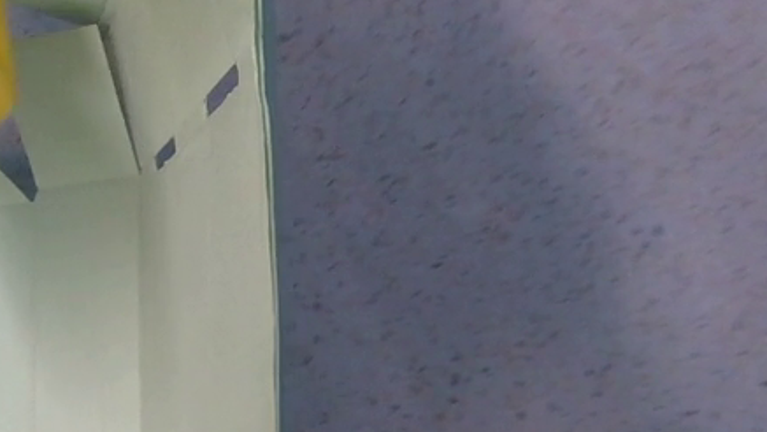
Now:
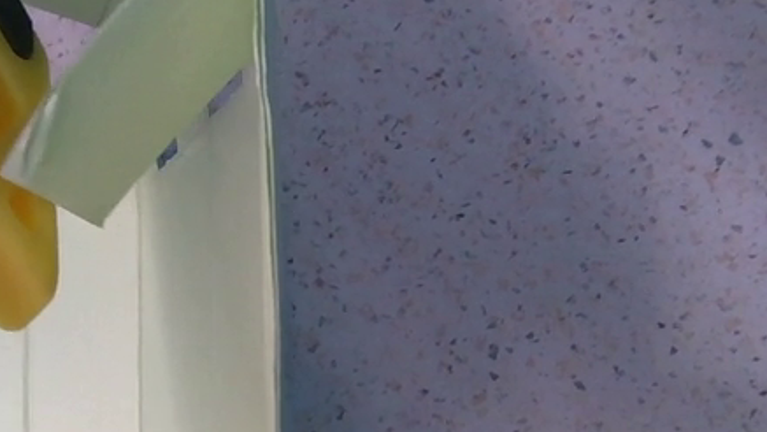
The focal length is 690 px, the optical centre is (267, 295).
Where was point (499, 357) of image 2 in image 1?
[481, 392]
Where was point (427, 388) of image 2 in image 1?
[420, 413]
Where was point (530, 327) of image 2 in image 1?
[509, 370]
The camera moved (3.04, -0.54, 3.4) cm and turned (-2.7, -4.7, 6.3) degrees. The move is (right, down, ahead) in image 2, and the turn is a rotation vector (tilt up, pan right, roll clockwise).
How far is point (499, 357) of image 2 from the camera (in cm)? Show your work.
In image 1: (481, 392)
Lens distortion: small
With the camera's turn undone = (481, 392) rotated by (2.7, 4.7, -6.3) degrees = (551, 334)
Disparity in x = 551 − 499 = 52 px
Pixels from centre = 551 − 267 = 284 px
Depth = (focal length × move right − pixels from centre × move ahead) ÷ disparity = (690 × 3.04 − 284 × 3.4) ÷ 52 = (2097.6 − 965.6) ÷ 52 = 1132 ÷ 52 = 21.8 cm
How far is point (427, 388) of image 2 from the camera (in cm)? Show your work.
In image 1: (420, 413)
Lens distortion: small
With the camera's turn undone = (420, 413) rotated by (2.7, 4.7, -6.3) degrees = (490, 361)
Disparity in x = 490 − 427 = 63 px
Pixels from centre = 490 − 267 = 223 px
Depth = (focal length × move right − pixels from centre × move ahead) ÷ disparity = (690 × 3.04 − 223 × 3.4) ÷ 63 = (2097.6 − 758.2) ÷ 63 = 1339.4 ÷ 63 = 21.3 cm
